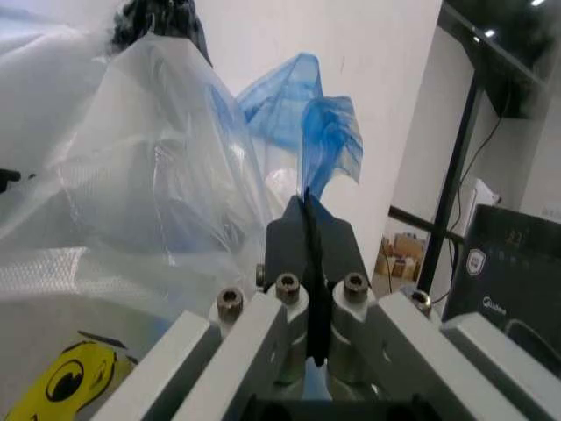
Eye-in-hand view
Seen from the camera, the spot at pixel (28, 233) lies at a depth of 0.200 m.
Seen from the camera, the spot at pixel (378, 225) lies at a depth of 0.589 m.
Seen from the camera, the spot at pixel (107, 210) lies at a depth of 0.220 m.
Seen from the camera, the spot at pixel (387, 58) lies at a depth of 0.498 m.
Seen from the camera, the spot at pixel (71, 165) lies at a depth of 0.213 m.
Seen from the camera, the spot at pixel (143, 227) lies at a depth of 0.230 m.
